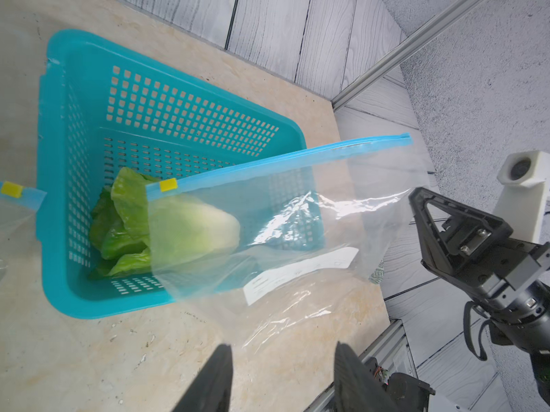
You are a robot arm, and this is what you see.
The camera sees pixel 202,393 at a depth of 0.06 m.
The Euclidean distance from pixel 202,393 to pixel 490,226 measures 0.26 m.
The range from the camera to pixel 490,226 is 0.21 m.
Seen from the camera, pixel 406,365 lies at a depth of 0.64 m.
